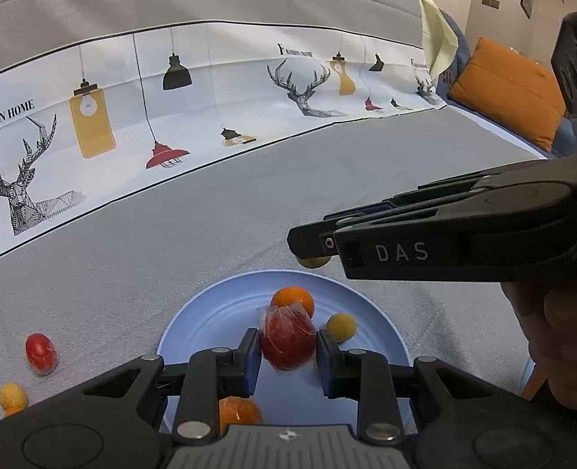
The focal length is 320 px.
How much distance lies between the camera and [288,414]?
210mm

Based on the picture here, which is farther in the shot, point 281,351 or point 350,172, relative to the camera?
point 350,172

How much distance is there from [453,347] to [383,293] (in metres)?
0.091

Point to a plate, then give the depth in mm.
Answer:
(235, 315), 275 mm

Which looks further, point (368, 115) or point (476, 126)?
point (476, 126)

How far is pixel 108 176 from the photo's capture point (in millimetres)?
439

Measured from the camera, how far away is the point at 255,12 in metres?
0.547

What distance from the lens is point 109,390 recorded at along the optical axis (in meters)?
0.072

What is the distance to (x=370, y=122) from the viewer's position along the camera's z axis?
0.749 m

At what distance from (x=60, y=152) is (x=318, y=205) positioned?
409 millimetres

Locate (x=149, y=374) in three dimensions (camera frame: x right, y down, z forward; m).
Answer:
(-0.040, 0.039, 0.079)

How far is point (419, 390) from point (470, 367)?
0.221 m

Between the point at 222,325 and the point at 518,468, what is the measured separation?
252 millimetres

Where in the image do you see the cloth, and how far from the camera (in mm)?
[112,309], 268 mm

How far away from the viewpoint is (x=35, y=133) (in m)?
0.365

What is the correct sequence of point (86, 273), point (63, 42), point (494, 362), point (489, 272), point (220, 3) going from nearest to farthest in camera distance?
point (489, 272), point (494, 362), point (86, 273), point (63, 42), point (220, 3)

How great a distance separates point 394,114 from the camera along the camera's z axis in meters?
0.841

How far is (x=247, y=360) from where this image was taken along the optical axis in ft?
0.340

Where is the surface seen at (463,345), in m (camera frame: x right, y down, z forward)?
(0.169, 0.104, 0.264)
